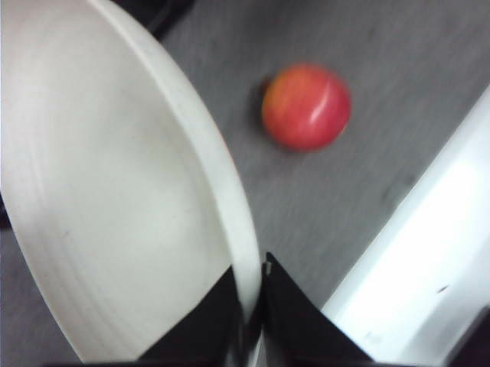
| the fruit grasp width | 0.078 metres |
| foreground pick, the plate at x=123, y=194 vs the fruit | The plate |
